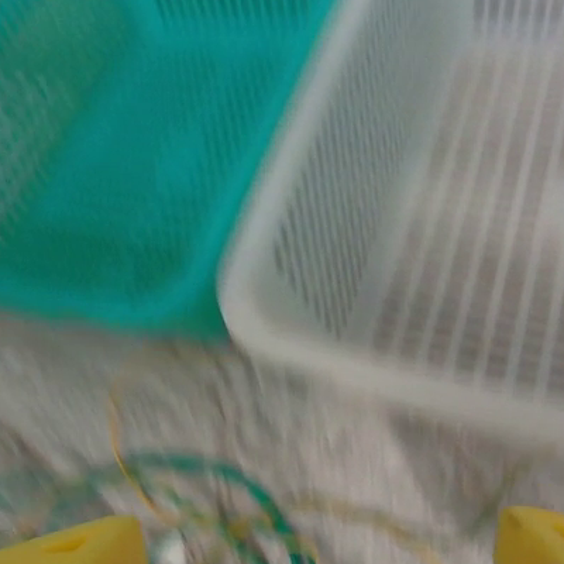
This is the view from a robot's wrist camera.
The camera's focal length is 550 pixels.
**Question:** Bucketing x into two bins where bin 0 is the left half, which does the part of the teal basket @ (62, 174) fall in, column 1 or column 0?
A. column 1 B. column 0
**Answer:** B.

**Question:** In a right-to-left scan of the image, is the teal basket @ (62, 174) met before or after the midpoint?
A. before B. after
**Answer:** B.

